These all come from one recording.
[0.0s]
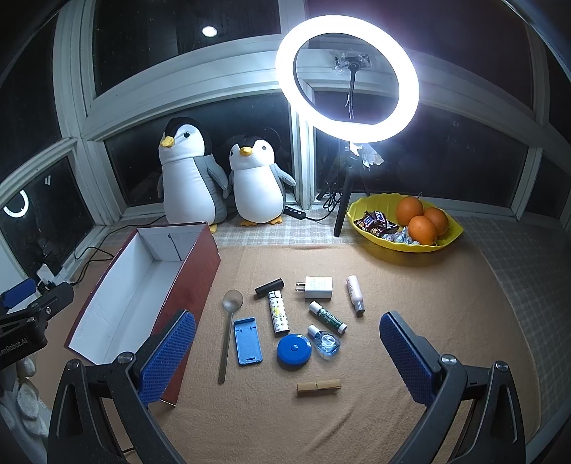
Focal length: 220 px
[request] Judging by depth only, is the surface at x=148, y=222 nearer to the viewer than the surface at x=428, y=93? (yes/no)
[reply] No.
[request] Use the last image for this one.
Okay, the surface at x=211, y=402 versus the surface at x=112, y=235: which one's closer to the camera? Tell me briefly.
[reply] The surface at x=211, y=402, it seems.
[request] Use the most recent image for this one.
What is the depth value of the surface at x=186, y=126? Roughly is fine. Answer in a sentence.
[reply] I'd estimate 42 centimetres.
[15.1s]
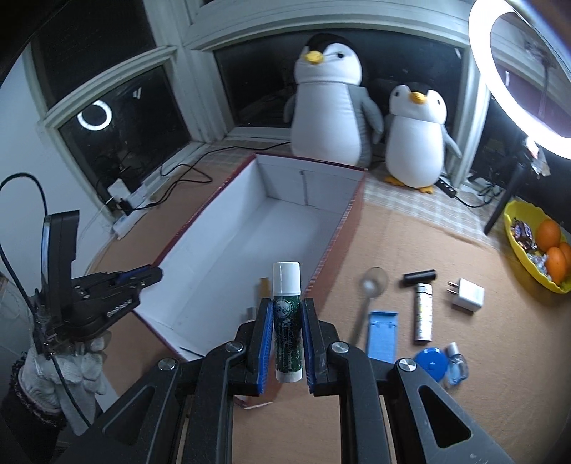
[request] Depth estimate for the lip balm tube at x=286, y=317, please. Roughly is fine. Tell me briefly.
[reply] Around 11 centimetres.
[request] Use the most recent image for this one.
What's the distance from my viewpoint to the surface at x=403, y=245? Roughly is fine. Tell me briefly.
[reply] Looks like 32 centimetres.
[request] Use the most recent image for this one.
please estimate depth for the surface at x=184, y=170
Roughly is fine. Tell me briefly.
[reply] Somewhere near 57 centimetres.
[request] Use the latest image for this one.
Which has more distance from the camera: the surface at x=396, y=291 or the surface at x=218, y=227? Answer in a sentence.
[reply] The surface at x=218, y=227 lies farther out.
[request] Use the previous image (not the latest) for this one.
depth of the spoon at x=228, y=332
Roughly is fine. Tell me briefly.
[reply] 33 centimetres.
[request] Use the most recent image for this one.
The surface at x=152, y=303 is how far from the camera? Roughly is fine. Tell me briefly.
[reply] 25 centimetres.
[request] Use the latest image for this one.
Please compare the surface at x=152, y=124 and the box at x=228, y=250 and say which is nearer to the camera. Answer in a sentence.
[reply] The box at x=228, y=250 is nearer.
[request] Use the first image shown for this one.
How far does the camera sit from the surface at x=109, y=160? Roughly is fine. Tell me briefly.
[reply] Roughly 55 centimetres from the viewpoint.
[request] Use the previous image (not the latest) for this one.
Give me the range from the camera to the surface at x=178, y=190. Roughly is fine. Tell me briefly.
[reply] Close to 48 centimetres.
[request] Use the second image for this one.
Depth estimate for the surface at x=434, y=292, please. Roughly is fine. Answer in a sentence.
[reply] I'd say 26 centimetres.
